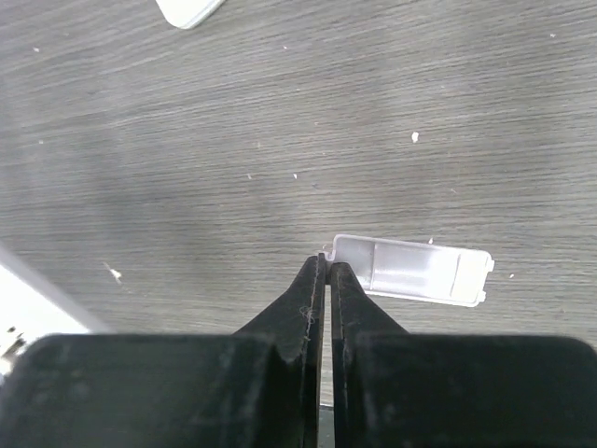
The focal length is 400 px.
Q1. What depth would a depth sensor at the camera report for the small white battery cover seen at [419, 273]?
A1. 0.141 m.

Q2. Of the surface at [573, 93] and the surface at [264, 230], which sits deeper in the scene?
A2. The surface at [264, 230].

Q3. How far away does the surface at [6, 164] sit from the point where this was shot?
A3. 0.388 m.

